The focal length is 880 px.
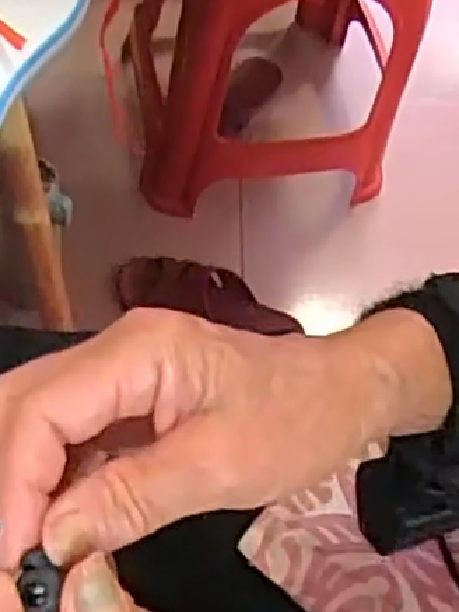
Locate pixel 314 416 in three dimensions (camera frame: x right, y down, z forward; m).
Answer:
(0.026, 0.034, 0.288)

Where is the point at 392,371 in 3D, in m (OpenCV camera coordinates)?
(0.055, 0.021, 0.316)

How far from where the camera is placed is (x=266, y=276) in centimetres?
130.5

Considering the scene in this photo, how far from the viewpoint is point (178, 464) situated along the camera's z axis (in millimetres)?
274

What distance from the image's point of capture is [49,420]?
0.271m

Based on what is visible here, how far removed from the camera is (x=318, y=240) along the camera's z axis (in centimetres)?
129.6

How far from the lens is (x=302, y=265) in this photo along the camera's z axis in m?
1.321

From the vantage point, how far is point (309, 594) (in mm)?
440

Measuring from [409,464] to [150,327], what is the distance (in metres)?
0.131

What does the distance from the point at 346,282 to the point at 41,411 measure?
3.697 feet

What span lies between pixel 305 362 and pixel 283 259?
99.8 centimetres

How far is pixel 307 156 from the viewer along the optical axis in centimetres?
111.3

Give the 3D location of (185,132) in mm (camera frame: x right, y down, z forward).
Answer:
(-57, -228, 1135)

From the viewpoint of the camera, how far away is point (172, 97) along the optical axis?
110.6cm

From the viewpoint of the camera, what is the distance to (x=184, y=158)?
1126mm

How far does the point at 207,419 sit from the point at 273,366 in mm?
28

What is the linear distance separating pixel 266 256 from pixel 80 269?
269mm

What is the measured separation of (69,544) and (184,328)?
0.074 m
